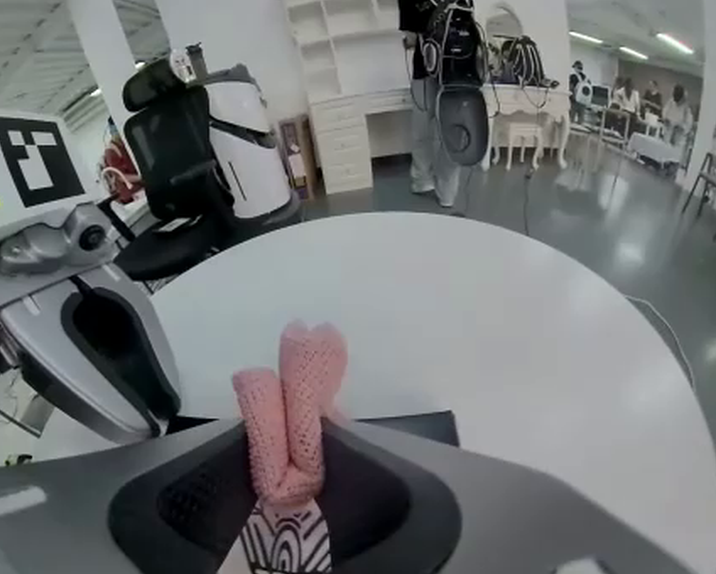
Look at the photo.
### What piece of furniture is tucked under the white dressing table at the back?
A small white stool

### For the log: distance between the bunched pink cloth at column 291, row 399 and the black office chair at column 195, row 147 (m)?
~1.24 m.

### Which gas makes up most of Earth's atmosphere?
Nitrogen

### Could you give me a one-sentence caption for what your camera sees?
A gripper works over a round white table in a large room with furniture and people in the background.

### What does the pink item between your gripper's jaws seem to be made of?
Knitted or woven fabric

